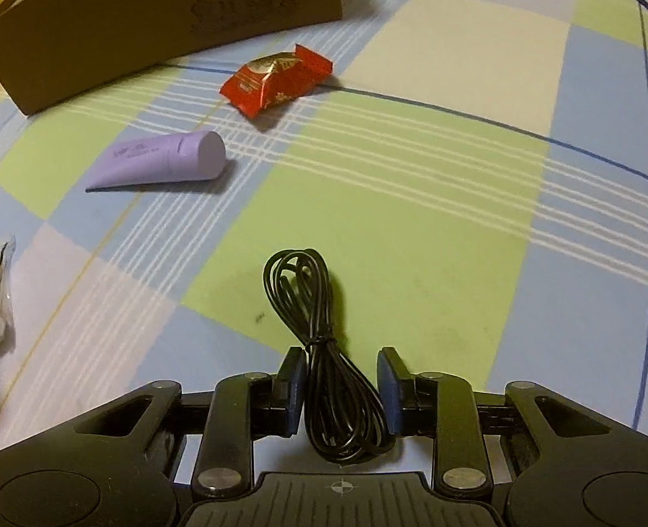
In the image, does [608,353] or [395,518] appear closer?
[395,518]

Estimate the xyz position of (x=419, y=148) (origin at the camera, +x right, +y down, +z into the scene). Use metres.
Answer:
(0.055, -0.067, 0.230)

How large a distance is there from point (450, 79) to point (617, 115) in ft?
0.403

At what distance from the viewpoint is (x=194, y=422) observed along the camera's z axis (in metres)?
0.090

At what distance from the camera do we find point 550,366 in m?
0.159

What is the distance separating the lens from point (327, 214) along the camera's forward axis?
21.7 centimetres

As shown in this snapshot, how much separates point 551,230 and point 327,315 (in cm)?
12.4

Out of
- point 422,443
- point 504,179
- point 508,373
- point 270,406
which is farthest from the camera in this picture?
point 504,179

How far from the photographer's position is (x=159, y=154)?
22.8cm

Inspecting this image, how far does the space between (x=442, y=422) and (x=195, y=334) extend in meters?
0.145

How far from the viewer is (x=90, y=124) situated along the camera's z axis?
30.5 centimetres

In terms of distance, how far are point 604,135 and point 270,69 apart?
22.2 centimetres

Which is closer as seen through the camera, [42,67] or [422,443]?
[422,443]

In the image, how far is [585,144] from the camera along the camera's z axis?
0.214 meters

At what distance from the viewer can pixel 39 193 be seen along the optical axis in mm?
271

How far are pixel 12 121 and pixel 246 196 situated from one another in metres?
0.346

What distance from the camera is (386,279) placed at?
19.3cm

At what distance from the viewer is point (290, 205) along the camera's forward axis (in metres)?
0.223

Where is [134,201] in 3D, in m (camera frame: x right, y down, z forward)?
(-0.121, -0.039, 0.245)

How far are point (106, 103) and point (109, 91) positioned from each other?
20 millimetres

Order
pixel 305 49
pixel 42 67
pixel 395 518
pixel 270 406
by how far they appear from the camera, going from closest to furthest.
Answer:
pixel 395 518, pixel 270 406, pixel 305 49, pixel 42 67

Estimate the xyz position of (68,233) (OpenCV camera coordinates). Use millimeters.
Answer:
(-171, -19, 242)

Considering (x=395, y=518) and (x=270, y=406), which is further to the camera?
(x=270, y=406)
